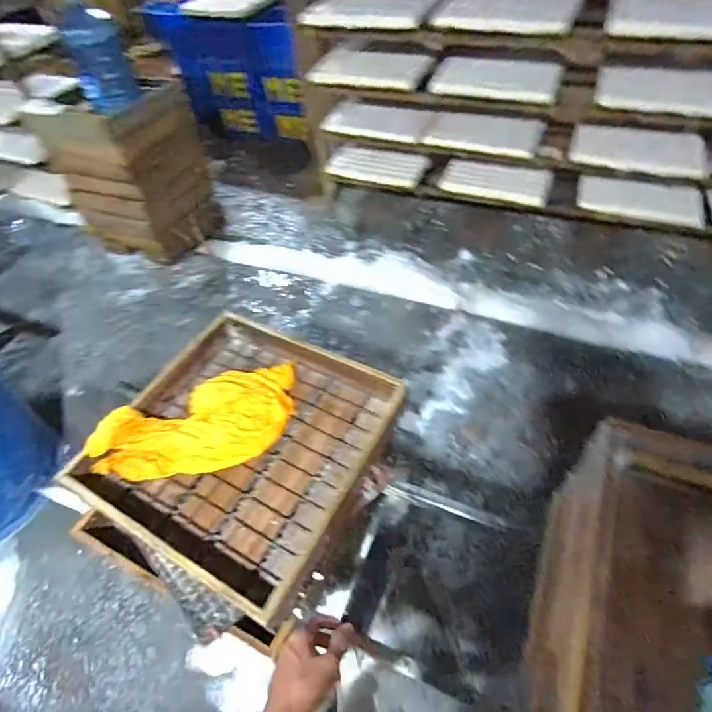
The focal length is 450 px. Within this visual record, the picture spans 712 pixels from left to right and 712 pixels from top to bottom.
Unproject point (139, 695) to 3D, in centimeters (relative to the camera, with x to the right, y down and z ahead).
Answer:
(-62.6, 98.1, 128.6)

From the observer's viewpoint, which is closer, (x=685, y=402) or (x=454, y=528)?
(x=454, y=528)

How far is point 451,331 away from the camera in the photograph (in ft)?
6.804

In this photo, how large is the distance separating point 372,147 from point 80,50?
4.793 ft

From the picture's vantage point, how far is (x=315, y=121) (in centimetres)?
237.1

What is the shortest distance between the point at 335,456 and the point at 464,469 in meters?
0.836

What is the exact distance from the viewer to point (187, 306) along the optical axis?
7.693ft

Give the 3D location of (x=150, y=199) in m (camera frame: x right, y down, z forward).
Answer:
(-1.068, -0.812, 2.329)

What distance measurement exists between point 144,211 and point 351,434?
6.335 ft

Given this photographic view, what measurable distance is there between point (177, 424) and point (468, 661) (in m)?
1.069

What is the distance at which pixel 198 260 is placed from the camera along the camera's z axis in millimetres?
2522

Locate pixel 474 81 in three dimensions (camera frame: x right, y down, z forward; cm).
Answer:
(51.5, -119.3, 195.3)

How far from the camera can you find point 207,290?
2402 millimetres

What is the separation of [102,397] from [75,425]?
0.170 metres

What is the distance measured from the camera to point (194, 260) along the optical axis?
251.1 cm

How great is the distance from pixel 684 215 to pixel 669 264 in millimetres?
216

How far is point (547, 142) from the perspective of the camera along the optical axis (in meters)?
2.049

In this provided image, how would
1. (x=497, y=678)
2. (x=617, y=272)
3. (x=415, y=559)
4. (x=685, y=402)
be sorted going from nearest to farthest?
1. (x=497, y=678)
2. (x=415, y=559)
3. (x=685, y=402)
4. (x=617, y=272)

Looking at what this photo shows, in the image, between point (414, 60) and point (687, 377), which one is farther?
point (414, 60)

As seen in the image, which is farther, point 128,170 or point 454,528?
point 128,170

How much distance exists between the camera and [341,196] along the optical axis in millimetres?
2661

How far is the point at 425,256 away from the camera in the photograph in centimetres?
249.4

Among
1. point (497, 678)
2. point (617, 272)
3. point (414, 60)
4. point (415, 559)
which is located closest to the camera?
point (497, 678)
